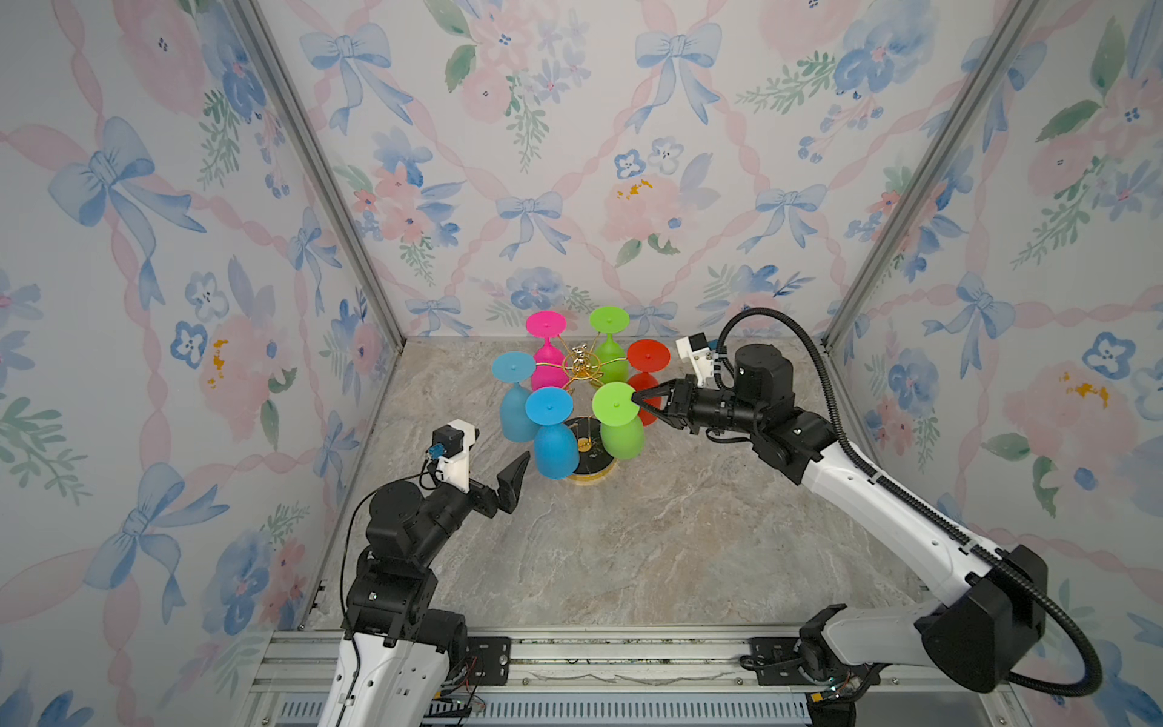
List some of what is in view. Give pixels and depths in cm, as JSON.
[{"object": "bright blue wine glass", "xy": [556, 446], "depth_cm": 77.4}, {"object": "aluminium base rail", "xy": [653, 675], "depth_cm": 75.1}, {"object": "pink wine glass", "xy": [550, 368], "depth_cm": 77.6}, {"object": "teal blue wine glass", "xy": [514, 368], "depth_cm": 77.2}]
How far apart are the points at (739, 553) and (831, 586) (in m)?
0.169
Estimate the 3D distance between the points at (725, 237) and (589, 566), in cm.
77.4
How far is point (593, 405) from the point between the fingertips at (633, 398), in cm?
6.4
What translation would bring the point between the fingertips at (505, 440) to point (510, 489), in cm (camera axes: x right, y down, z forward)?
2.1, 5.5, -8.1
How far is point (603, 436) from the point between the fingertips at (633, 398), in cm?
12.6
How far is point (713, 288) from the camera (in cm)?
114.8
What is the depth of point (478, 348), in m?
1.215
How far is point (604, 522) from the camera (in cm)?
91.6
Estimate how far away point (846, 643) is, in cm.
63.6
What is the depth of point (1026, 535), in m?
0.708
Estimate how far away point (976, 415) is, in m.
0.799
